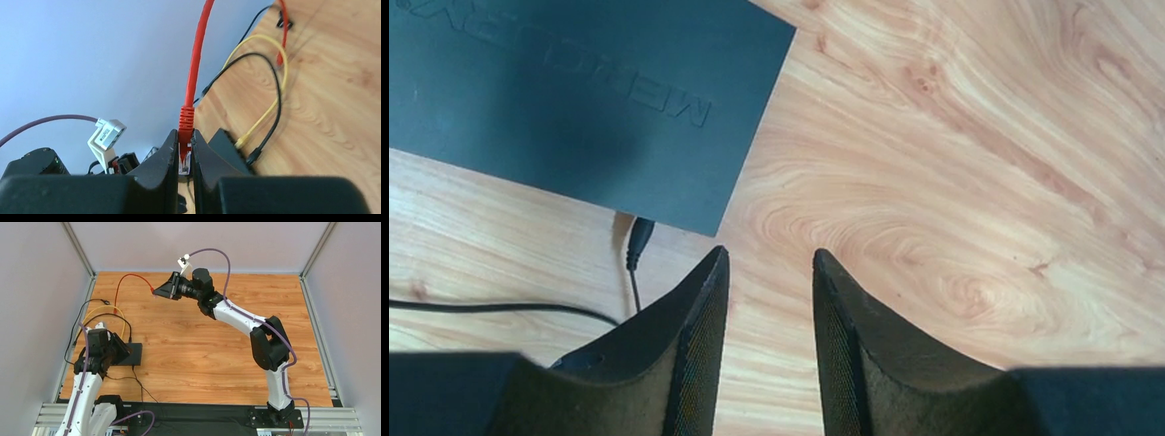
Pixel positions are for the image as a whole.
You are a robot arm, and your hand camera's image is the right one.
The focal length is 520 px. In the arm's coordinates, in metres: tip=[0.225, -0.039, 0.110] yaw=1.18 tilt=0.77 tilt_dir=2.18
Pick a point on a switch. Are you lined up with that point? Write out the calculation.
Switch: pixel (540, 61)
Spot straight below the gripper: (684, 193)
Offset right in the image ≈ -0.051 m
Offset up in the image ≈ 0.054 m
Image right, in the arm's axes = (cos(yaw), sin(yaw)) = (cos(1.18), sin(1.18)) = (0.381, 0.925)
Image up, in the arm's axes = (-sin(yaw), cos(yaw)) = (-0.925, 0.381)
Move = offset right × image right + offset up × image up = -0.051 × (0.381, 0.925) + 0.054 × (-0.925, 0.381) = (-0.069, -0.027) m
Goal = tip + move = (0.225, -0.039) + (-0.069, -0.027) = (0.156, -0.066) m
Length of the move = √((-0.069)² + (-0.027)²) = 0.074 m
Lined up (within 0.02 m)? 0.074 ≥ 0.02, so no
